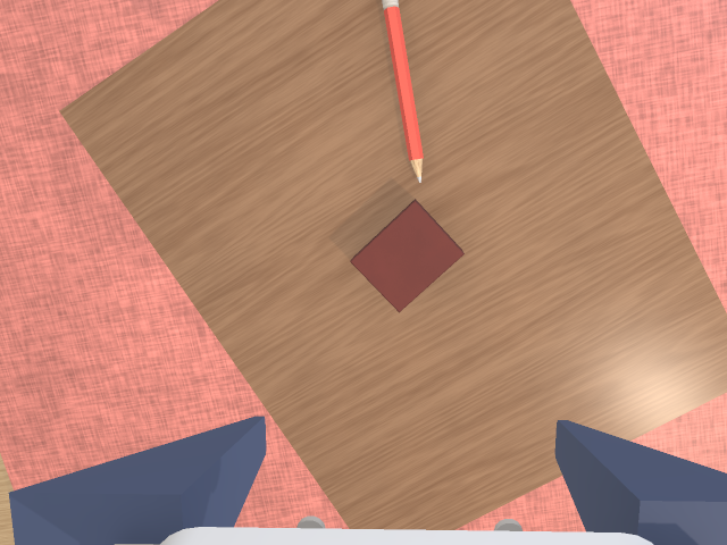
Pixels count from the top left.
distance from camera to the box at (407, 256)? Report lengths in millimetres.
342
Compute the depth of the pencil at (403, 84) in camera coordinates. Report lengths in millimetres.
334
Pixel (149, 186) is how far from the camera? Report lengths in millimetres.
378
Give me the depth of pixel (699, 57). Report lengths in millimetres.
319
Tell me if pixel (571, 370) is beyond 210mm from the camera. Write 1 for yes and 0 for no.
1
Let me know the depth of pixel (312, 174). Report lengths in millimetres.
362
